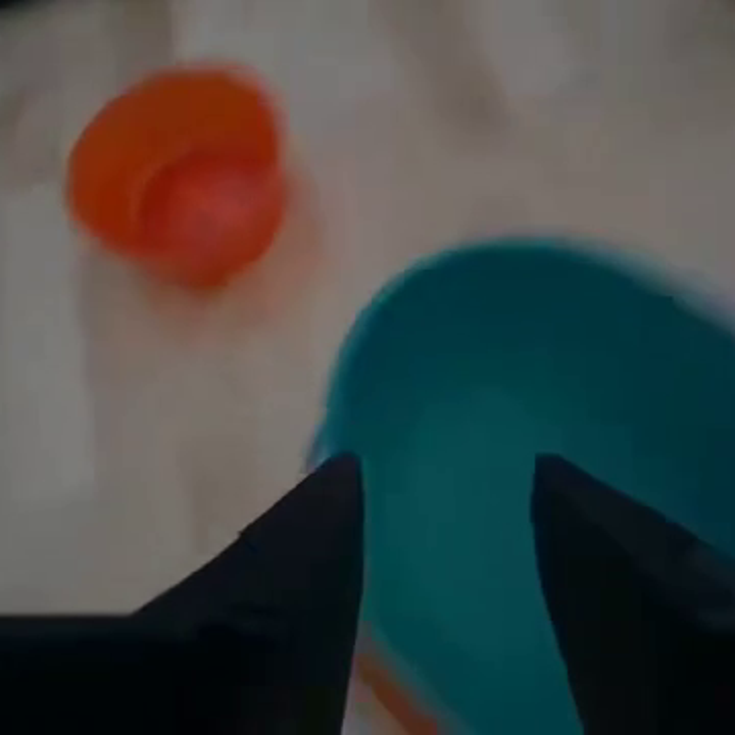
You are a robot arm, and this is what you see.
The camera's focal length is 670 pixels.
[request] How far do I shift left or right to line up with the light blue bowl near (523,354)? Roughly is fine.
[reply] right by 0.04 meters
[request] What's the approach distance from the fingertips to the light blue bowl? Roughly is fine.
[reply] about 0.10 meters
